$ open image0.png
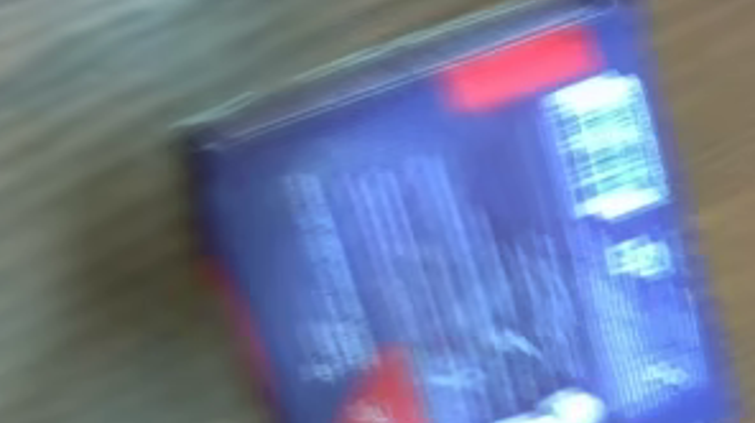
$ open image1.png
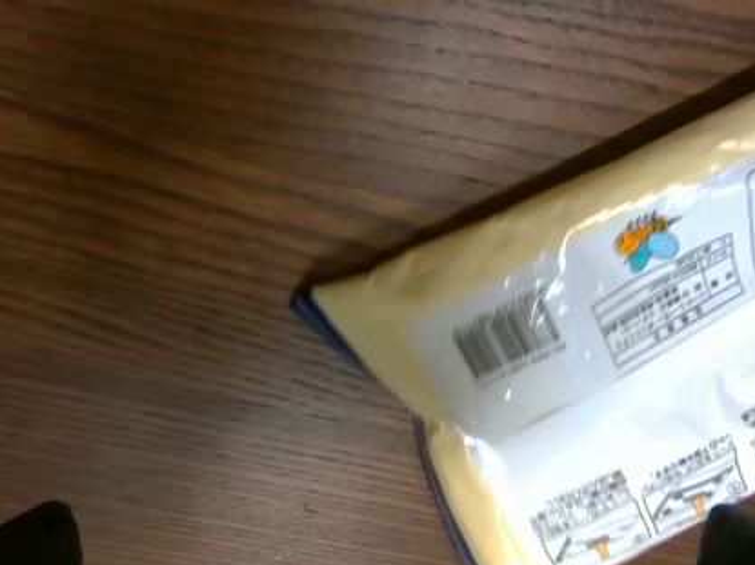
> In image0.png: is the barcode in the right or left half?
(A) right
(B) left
A
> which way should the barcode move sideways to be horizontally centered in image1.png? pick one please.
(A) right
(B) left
B
